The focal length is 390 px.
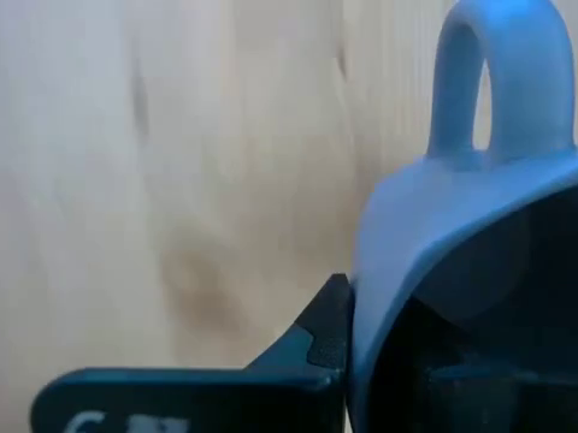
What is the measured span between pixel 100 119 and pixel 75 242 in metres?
0.053

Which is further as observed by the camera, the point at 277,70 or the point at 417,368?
the point at 277,70

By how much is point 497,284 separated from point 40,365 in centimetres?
18.8

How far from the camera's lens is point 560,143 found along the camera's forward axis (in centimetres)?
6.9

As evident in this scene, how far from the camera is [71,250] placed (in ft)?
0.568

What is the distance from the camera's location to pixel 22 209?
17.0cm

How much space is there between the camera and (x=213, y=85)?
0.565 ft

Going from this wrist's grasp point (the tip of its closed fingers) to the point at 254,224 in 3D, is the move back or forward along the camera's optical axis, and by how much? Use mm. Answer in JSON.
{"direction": "forward", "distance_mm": 71}

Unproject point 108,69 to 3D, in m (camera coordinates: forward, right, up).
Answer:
(0.168, -0.074, 0.061)

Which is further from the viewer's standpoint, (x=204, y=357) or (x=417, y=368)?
(x=204, y=357)

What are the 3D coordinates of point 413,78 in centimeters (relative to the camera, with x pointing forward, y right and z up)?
(18.0, 5.9, 6.5)

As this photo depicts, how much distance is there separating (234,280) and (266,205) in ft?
0.124

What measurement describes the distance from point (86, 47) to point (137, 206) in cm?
6.8

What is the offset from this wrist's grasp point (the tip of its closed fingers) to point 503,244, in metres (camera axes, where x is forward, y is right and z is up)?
(0.004, 0.046, 0.012)

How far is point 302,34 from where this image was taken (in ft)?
0.570

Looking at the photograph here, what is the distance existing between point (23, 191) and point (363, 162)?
0.146 meters

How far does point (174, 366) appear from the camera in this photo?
0.182 m

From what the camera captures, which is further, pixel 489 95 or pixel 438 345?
pixel 489 95

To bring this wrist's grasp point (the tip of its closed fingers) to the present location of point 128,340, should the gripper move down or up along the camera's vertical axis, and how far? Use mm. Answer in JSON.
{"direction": "down", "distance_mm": 35}

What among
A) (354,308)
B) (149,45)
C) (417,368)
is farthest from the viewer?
(149,45)

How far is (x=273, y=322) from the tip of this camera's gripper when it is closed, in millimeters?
86

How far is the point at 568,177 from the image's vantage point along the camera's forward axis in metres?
0.058

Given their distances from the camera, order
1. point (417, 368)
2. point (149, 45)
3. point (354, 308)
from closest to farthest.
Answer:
point (417, 368) → point (354, 308) → point (149, 45)

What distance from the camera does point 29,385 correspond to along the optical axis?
6.94 inches

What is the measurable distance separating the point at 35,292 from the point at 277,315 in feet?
0.341

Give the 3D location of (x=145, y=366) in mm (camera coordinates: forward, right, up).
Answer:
(180, -65, -68)

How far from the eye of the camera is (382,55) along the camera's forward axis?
0.178 m
